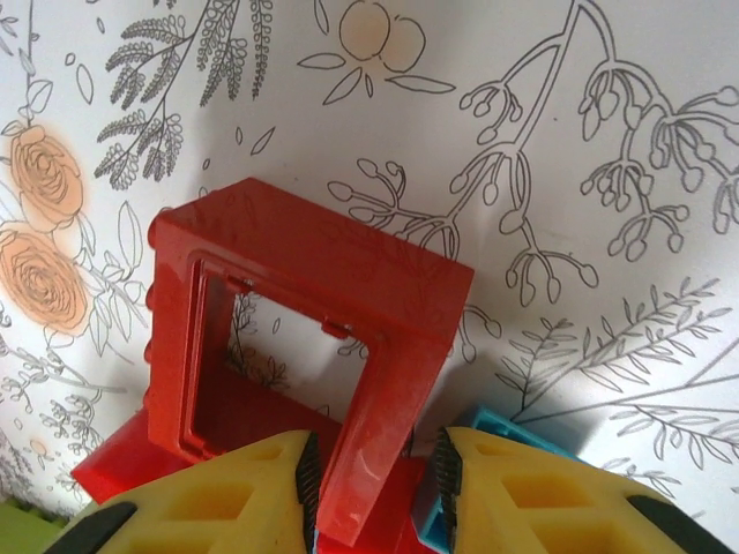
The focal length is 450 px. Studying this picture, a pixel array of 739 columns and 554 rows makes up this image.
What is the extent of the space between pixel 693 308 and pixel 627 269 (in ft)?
0.049

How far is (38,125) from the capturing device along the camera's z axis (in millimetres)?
122

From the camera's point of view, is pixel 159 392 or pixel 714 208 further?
pixel 159 392

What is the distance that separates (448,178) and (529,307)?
0.034m

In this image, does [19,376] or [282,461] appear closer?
[282,461]

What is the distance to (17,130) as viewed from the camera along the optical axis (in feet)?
0.411

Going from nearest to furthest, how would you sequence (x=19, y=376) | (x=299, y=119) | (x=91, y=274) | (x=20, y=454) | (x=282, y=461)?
(x=282, y=461) → (x=299, y=119) → (x=91, y=274) → (x=19, y=376) → (x=20, y=454)

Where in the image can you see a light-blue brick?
(497,433)

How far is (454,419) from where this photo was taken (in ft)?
0.392

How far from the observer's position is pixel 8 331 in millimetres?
168

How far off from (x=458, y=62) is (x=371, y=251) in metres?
0.039

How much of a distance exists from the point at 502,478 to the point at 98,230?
127mm

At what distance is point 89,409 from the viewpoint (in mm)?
173

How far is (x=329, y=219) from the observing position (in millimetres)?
101

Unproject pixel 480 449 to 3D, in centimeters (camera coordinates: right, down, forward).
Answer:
(1.9, 3.1, 7.9)

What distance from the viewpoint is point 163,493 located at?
0.065 meters

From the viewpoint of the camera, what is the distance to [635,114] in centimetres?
7.8

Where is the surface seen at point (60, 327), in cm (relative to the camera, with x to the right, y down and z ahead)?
(-11.0, 1.8, 15.7)
